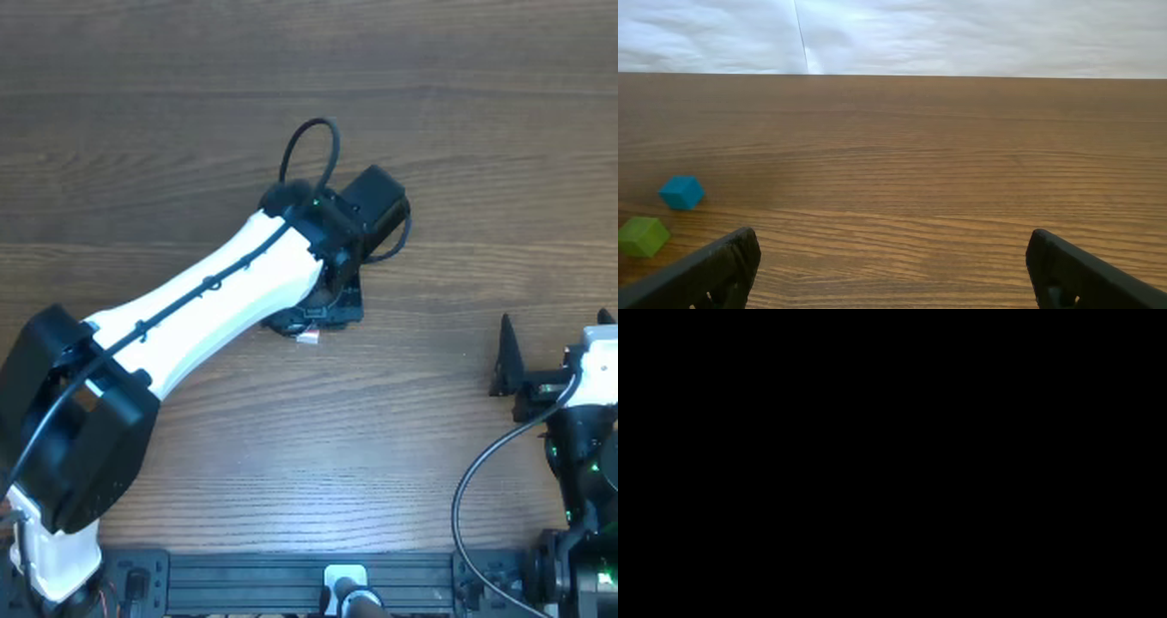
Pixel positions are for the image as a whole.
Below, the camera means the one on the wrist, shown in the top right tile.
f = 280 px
Q: lateral offset of the blue cube at pixel <682, 191> from the end effector's fingertips.
A) 22.9 cm right
B) 22.9 cm left
B)
How far do the fingertips need to slide left or right to match up with the green cube at pixel <642, 236>?
A) 22.5 cm right
B) 22.5 cm left
B)
Looking at this photo, what's the depth of the green cube at pixel <642, 236>?
A) 25.0 cm
B) 107.3 cm
C) 51.8 cm
A)
